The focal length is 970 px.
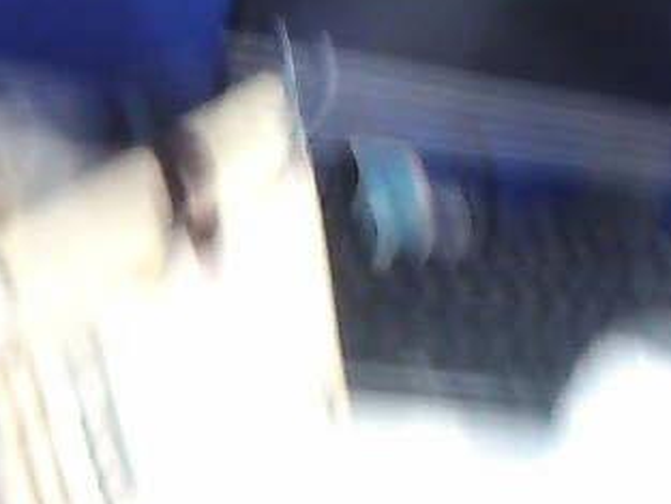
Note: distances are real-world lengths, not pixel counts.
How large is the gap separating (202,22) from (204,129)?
0.316m

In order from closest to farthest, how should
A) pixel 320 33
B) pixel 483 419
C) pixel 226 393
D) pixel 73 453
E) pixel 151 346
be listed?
pixel 73 453 → pixel 151 346 → pixel 226 393 → pixel 320 33 → pixel 483 419

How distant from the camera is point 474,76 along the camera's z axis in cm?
46.3

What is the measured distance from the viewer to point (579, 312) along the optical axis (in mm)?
513

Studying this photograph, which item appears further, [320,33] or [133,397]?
[320,33]

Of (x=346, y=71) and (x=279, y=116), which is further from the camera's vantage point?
(x=346, y=71)

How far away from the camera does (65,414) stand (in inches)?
10.87

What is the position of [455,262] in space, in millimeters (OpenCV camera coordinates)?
(65, 6, 525)

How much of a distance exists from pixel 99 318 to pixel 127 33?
37.9 cm

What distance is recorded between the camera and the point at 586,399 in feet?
1.314

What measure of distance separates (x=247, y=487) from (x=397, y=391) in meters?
0.114

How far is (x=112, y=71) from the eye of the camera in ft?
2.098

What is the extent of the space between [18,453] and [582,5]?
325 mm

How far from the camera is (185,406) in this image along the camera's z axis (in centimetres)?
33.1

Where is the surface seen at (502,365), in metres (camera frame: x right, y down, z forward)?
(0.082, 0.056, 0.477)

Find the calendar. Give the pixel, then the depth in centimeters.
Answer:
(144, 337), 30.5 centimeters

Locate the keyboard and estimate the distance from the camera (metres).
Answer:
[571,292], 0.527 metres

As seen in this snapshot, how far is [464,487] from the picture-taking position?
442 millimetres

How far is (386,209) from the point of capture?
0.555 meters
